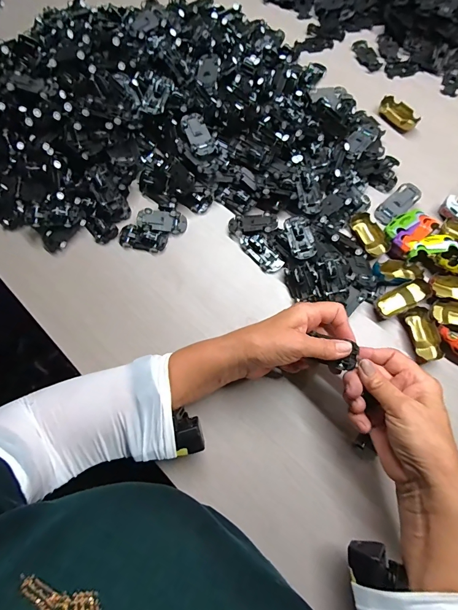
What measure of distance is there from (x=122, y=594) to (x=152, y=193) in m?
0.436

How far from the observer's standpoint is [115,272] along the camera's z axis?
0.452 meters

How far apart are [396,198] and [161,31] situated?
415 millimetres

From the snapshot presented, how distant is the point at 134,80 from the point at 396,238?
40.7 cm

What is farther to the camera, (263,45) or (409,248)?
(263,45)

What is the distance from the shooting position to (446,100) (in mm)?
533

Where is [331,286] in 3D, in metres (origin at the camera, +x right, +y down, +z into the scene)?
(0.125, -0.022, 0.418)

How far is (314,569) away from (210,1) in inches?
32.97

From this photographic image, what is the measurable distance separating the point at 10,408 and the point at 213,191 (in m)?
0.349

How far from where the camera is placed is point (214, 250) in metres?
0.454

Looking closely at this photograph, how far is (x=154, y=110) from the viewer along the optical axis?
0.463m

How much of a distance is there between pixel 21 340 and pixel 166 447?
1117mm

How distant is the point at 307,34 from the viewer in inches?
22.89

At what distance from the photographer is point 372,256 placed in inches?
17.39

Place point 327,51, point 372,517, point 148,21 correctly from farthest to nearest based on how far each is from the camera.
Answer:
point 327,51 → point 148,21 → point 372,517

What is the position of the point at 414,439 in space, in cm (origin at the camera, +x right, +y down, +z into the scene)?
(15.2, 11.1, 28.1)

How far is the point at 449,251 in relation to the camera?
42.7 cm

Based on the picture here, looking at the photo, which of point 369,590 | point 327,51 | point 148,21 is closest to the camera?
point 369,590

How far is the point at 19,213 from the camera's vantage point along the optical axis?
0.475 meters

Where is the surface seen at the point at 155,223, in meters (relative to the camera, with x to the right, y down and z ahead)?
(-0.099, -0.110, 0.456)

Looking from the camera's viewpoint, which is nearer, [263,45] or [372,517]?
[372,517]

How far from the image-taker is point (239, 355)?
1.086 ft

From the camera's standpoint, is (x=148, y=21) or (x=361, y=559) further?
(x=148, y=21)
